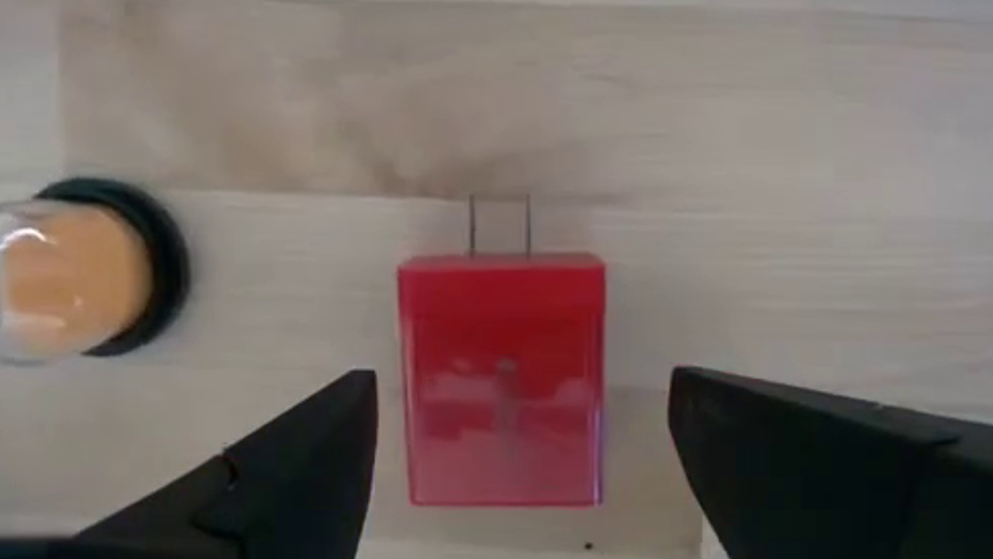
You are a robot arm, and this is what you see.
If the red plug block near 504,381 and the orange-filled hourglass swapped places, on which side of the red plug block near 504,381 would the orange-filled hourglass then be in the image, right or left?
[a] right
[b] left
[a]
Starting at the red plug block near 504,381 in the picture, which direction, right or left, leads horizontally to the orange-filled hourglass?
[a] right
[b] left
[b]
